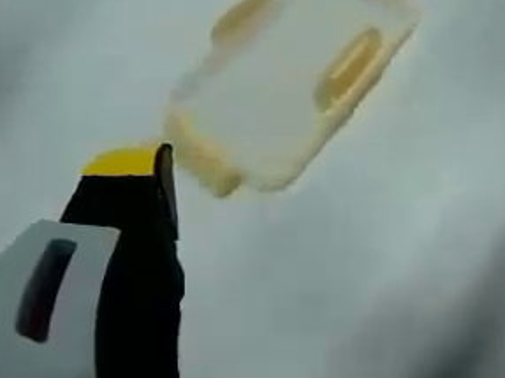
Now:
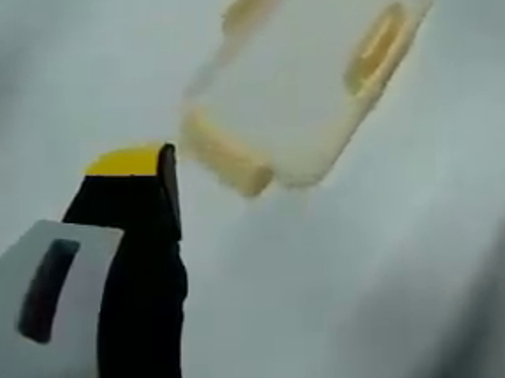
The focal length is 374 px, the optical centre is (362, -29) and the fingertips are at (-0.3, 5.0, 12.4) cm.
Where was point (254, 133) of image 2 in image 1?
[232, 139]
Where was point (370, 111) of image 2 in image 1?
[341, 127]
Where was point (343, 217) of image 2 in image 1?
[313, 221]
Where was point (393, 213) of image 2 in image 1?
[363, 221]
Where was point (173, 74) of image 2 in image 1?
[164, 77]
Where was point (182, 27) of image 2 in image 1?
[177, 34]
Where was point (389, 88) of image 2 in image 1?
[360, 108]
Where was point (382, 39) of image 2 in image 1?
[354, 62]
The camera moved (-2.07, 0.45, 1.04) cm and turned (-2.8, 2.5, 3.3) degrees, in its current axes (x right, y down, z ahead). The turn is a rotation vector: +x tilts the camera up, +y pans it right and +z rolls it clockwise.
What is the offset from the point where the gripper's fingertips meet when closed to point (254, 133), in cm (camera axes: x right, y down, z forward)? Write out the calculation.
Same point in image 1: (232, 139)
Lens distortion: too large to triangulate
Estimated depth ≈ 19.2 cm
Right of the camera ≈ -6.2 cm
Down from the camera ≈ 9.2 cm
From the fingertips = (right, down, depth) - fingertips = (-6.2, 9.2, 19.2) - (-0.3, 5.0, 12.4) = (-5.9, 4.2, 6.8) cm
Would the fingertips close on that exact spot? no
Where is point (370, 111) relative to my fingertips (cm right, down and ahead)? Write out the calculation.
Same point in image 1: (341, 127)
Lens distortion: small
With the camera's turn undone = (341, 127) rotated by (2.8, -2.5, -3.3) degrees = (334, 108)
Shift in x = 334 - 370 = -36 px
Pixels from centre = 334 - 362 = -28 px
Depth = (focal length * move right - pixels from centre * move ahead) / shift = (374 * (-2.07) - (-28) * 1.04) / (-36) = (-774.18 - (-29.12)) / (-36) = -745.06 / (-36) = 20.7 cm
Right of the camera ≈ 0.4 cm
Down from the camera ≈ 8.1 cm
From the fingertips = (right, down, depth) - fingertips = (0.4, 8.1, 20.7) - (-0.3, 5.0, 12.4) = (0.7, 3.1, 8.3) cm
Would the fingertips close on that exact spot? no
